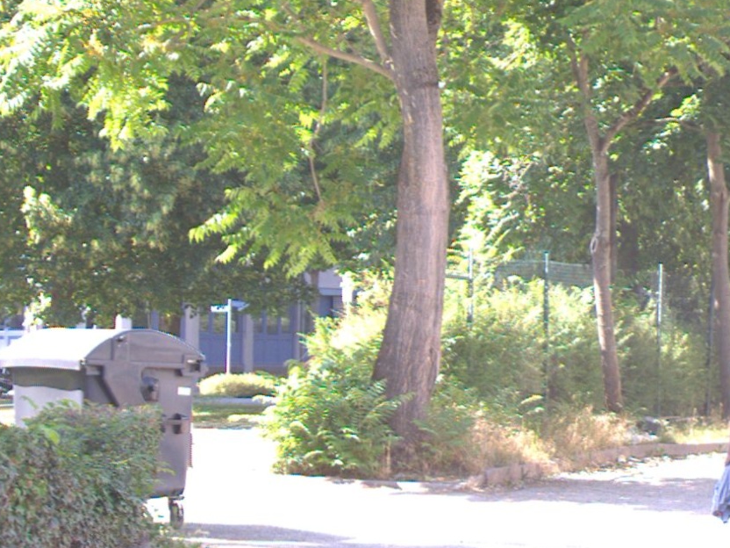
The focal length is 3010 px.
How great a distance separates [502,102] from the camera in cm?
2878

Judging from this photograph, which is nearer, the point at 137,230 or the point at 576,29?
the point at 576,29

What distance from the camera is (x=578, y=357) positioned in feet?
110

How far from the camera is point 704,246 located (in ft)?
149

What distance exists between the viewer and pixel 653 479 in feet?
91.5

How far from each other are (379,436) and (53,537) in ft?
37.8

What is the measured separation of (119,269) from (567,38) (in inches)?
476

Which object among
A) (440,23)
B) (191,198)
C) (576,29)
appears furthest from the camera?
(191,198)

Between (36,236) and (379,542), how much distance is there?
22214 millimetres

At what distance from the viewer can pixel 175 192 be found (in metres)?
41.4

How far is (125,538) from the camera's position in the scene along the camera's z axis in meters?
17.2

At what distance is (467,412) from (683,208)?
2235 centimetres

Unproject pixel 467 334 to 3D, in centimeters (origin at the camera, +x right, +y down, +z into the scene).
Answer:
(93, 55, 2743)

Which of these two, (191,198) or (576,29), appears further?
(191,198)

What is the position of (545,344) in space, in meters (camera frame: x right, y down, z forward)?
(1.90, 0.74, 31.65)

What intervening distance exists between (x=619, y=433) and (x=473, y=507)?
23.2 ft

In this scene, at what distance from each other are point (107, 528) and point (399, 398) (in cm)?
1032

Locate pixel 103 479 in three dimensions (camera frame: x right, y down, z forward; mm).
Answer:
(-1445, 1130, 16664)

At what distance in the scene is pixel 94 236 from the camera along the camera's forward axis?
137 ft

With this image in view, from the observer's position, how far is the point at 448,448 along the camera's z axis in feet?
88.7

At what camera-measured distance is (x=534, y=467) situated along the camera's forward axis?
90.1ft

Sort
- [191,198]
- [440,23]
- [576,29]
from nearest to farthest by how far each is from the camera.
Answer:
[440,23] < [576,29] < [191,198]
